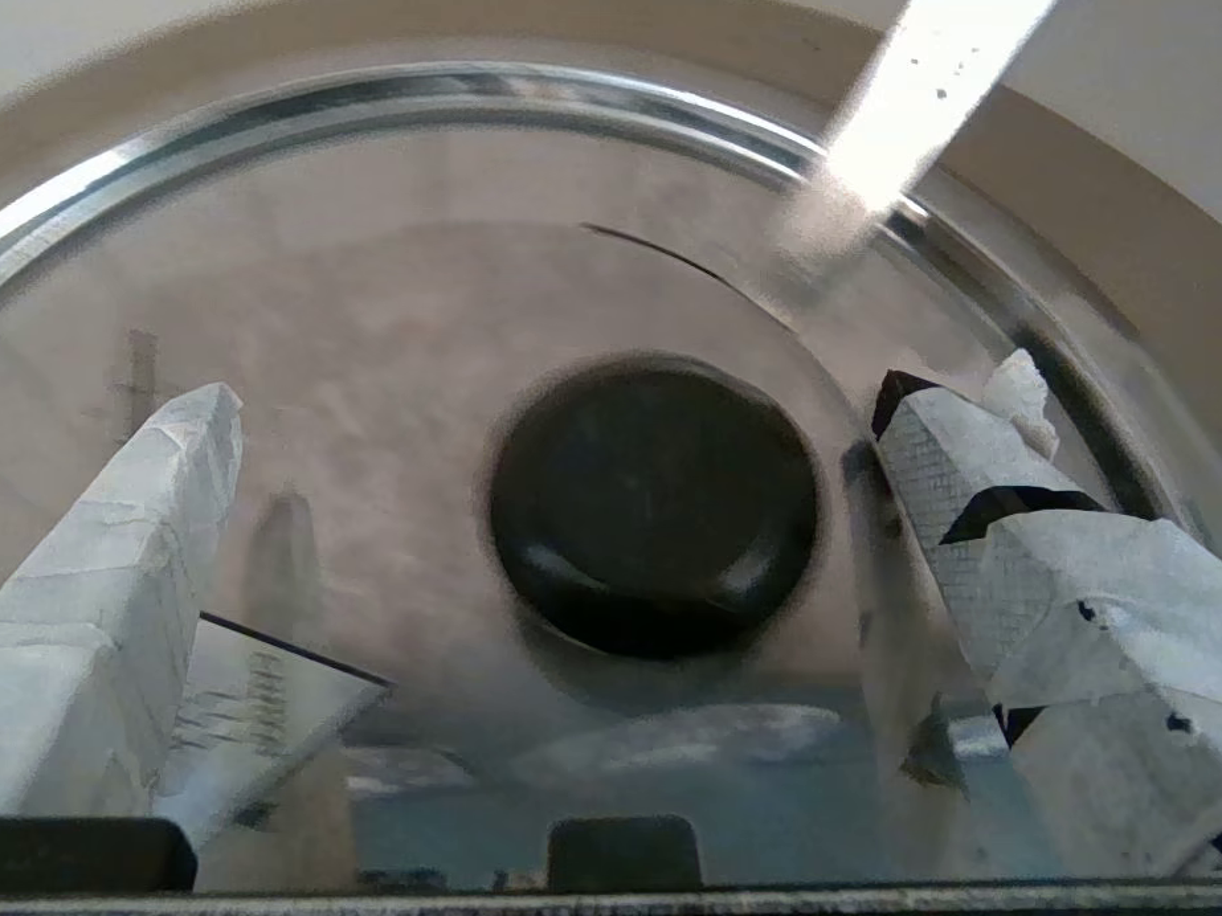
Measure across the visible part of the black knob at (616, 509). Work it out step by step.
Physical size ~ 4.4 cm
Edges: (489, 509), (818, 509)
Size in the image = 818 - 489 = 329 px
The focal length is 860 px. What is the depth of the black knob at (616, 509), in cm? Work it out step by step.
Depth = focal length * physical size / size in the image = 860 * 4.4 / 329 = 11.5 cm
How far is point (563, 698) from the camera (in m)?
0.127
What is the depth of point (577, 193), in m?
0.170
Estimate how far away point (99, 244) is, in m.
0.170
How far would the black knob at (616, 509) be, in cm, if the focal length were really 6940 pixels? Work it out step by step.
Depth = focal length * physical size / size in the image = 6940 * 4.4 / 329 = 92.8 cm
